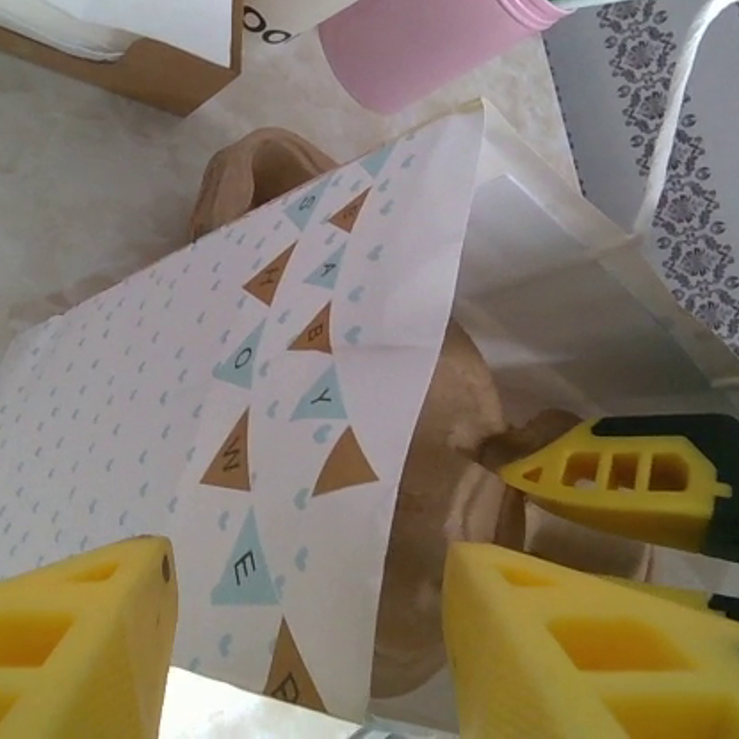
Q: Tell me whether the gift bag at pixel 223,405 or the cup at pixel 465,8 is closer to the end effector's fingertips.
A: The gift bag.
